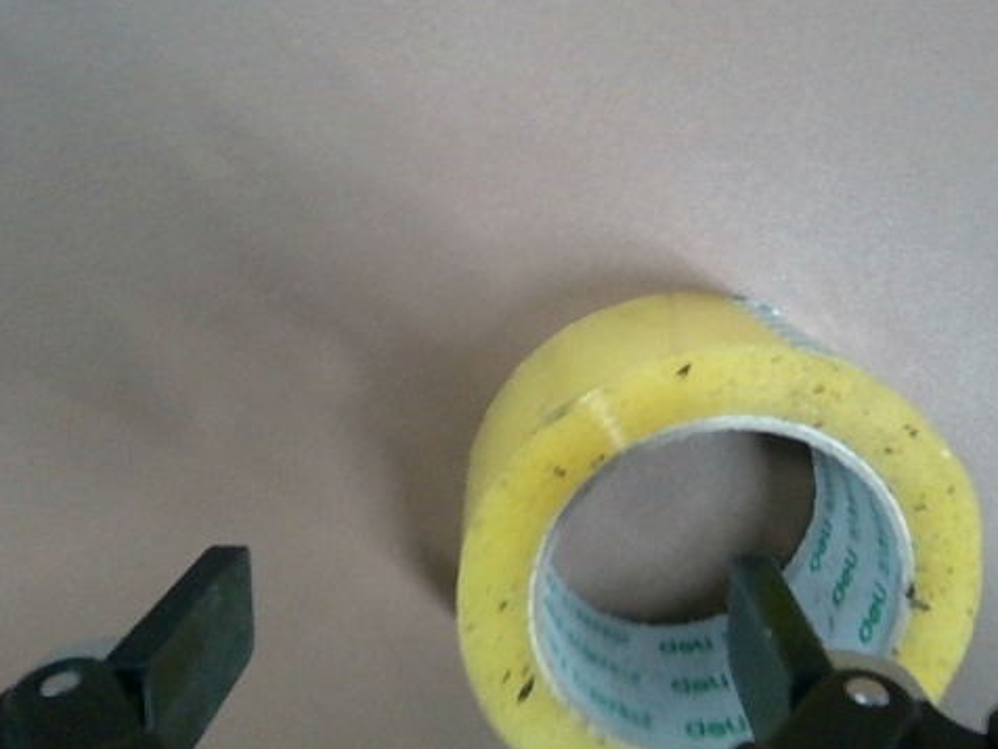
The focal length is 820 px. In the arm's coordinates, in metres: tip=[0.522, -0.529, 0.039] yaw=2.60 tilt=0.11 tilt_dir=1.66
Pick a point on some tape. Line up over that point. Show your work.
Tape: pixel (558, 471)
Going straight down, the gripper lands at: (492, 597)
Offset right in the picture ≈ 0.013 m
Offset up in the picture ≈ 0.032 m
Picture right, in the arm's axes = (cos(yaw), sin(yaw)) = (cos(2.60), sin(2.60)) = (-0.857, 0.516)
Picture up, in the arm's axes = (-sin(yaw), cos(yaw)) = (-0.516, -0.857)
Move = offset right × picture right + offset up × picture up = 0.013 × (-0.857, 0.516) + 0.032 × (-0.516, -0.857) = (-0.028, -0.021) m
Target = tip + move = (0.522, -0.529) + (-0.028, -0.021) = (0.494, -0.550) m
Length of the move = √((-0.028)² + (-0.021)²) = 0.035 m
Lined up already (within 0.02 m)? 0.035 ≥ 0.02, so no
